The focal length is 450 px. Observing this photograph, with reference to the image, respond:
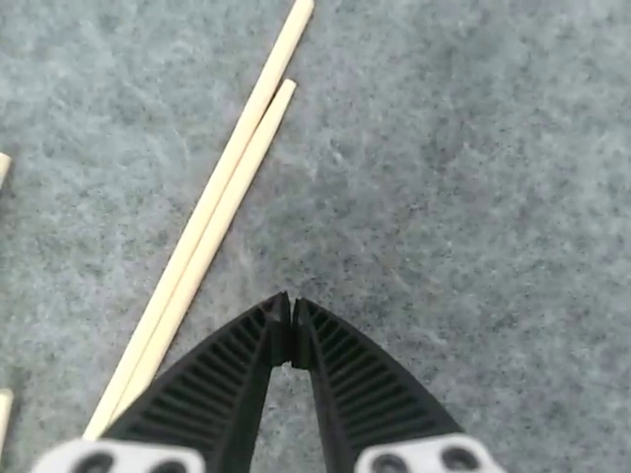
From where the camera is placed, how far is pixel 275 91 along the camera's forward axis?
13.7 centimetres

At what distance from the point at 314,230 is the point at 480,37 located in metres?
0.07

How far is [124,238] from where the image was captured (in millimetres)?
140

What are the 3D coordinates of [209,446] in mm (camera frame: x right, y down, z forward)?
(-17, 37, 77)

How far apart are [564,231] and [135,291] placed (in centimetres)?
13.0

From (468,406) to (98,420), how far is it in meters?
0.11

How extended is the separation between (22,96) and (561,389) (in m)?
0.19

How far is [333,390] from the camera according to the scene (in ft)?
0.30

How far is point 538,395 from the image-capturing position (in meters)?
0.13

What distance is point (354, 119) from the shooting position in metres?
0.14

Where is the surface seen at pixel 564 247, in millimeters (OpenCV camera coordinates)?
(74, 5, 131)

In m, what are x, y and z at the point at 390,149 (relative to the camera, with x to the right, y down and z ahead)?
(0.024, -0.025, 0.135)

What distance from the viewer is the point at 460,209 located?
0.13 m

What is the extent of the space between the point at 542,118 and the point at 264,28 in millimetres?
87

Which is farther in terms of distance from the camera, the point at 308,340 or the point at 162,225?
the point at 162,225

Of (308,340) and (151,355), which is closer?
(308,340)

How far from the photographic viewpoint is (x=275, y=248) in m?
0.14

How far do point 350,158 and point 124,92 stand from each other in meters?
0.07

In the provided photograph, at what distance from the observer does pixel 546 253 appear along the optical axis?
0.431 ft

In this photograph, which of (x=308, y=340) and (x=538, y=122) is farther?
(x=538, y=122)

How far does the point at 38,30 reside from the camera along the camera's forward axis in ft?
0.47
